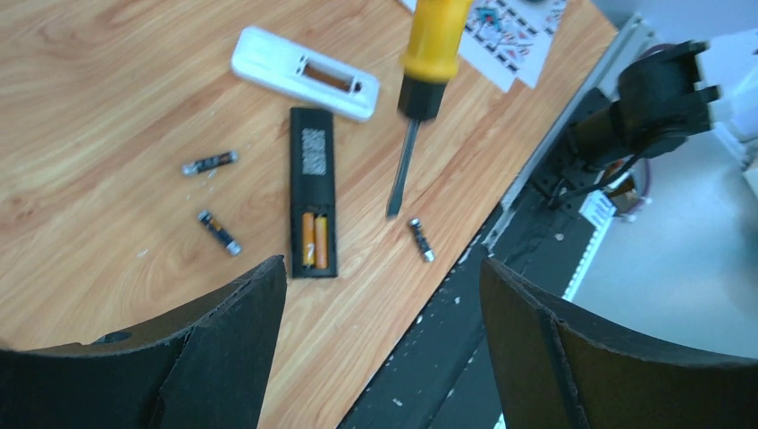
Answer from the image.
1. You're trying to reach the screwdriver. Move left or right?
right
2. Does the white remote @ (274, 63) lie on the left-hand or right-hand side of the gripper?
left
3. Along the gripper's forward direction, how far do the fingertips have left to the white remote?
9.2 inches
4. Please estimate how far the screwdriver lies ahead of the gripper tips along its pointing axis.
1.1 inches
